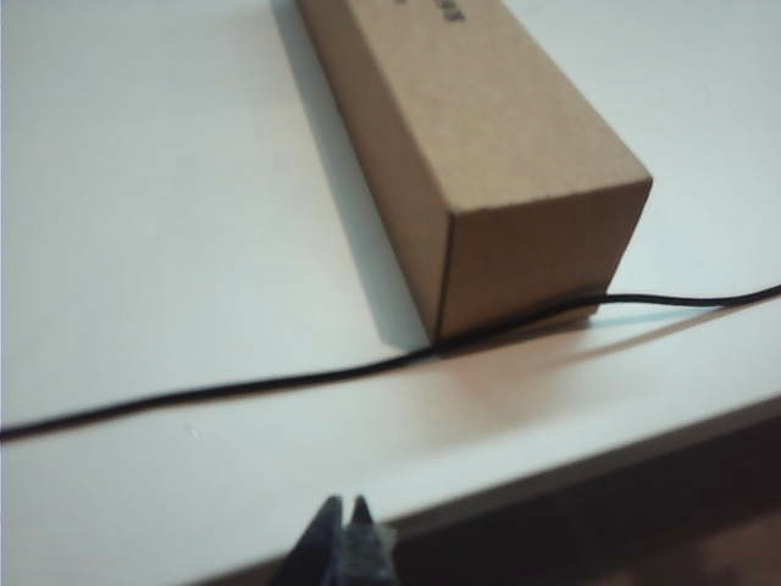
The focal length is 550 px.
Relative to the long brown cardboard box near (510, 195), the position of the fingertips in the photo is lower.
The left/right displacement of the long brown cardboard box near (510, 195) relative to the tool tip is 4 centimetres right.
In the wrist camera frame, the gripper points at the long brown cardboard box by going up.
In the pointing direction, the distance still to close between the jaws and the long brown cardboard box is 9 centimetres.
